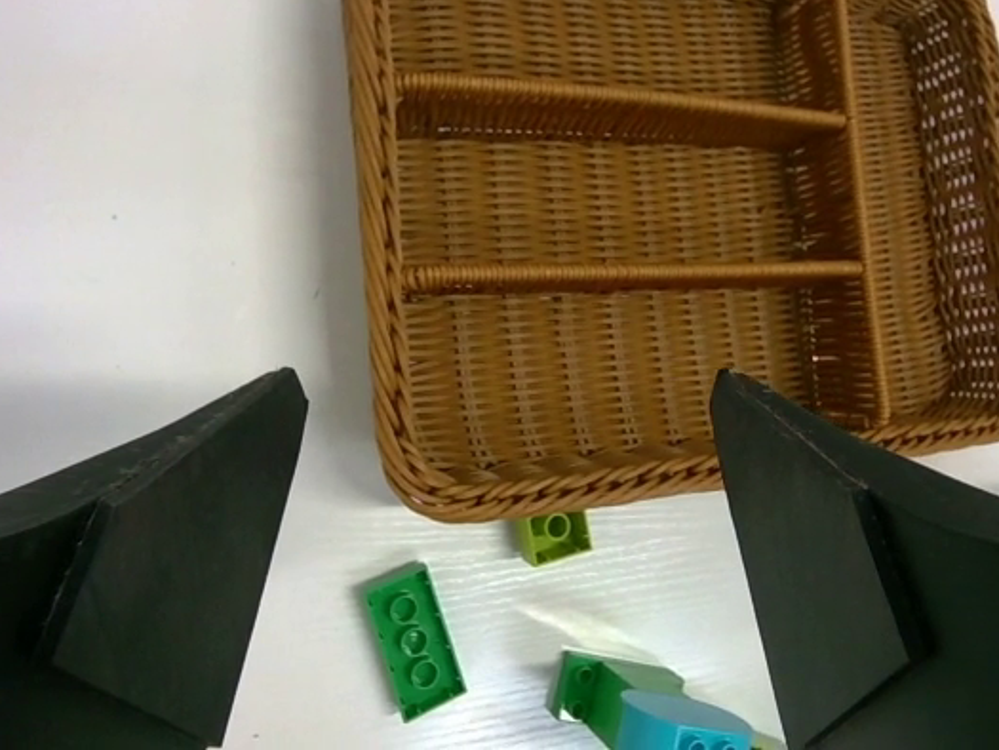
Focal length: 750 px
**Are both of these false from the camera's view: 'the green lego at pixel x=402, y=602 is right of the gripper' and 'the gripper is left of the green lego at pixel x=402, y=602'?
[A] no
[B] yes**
B

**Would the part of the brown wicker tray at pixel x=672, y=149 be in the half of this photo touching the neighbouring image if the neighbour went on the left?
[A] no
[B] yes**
A

